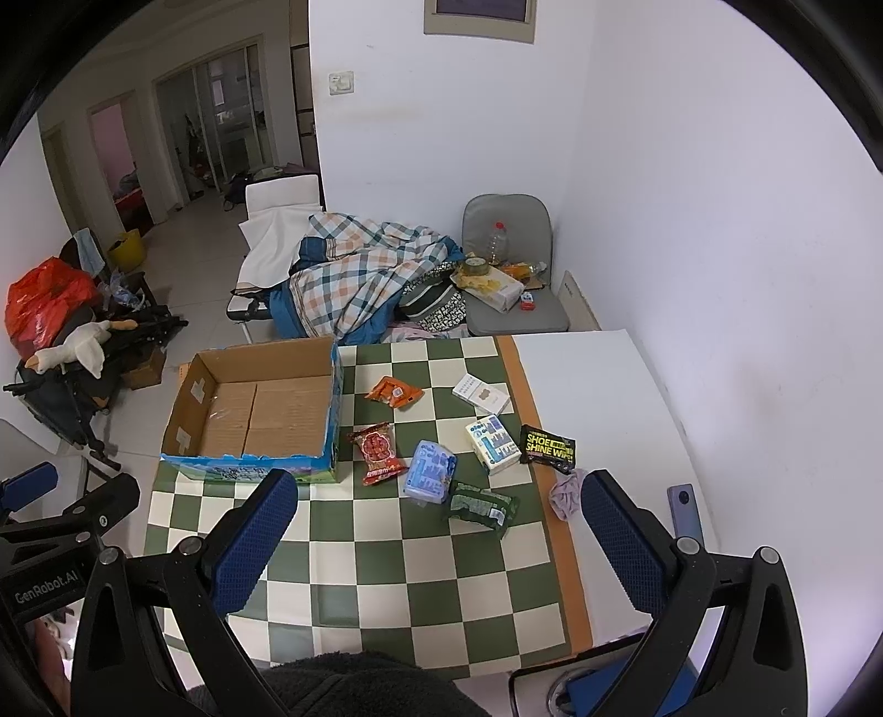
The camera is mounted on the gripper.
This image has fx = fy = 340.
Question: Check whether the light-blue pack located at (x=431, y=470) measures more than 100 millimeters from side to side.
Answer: No

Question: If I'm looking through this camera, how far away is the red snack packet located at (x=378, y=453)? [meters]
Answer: 0.595 meters, roughly.

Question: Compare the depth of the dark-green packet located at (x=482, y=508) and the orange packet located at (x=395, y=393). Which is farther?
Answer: The orange packet sits farther back.

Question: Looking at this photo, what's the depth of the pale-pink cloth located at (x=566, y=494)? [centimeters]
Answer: Its depth is about 56.5 centimeters.

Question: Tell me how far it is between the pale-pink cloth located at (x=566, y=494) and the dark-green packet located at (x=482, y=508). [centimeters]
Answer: Around 17.1 centimeters, point to point.

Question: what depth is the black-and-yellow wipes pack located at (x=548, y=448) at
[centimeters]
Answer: Around 62.1 centimeters.

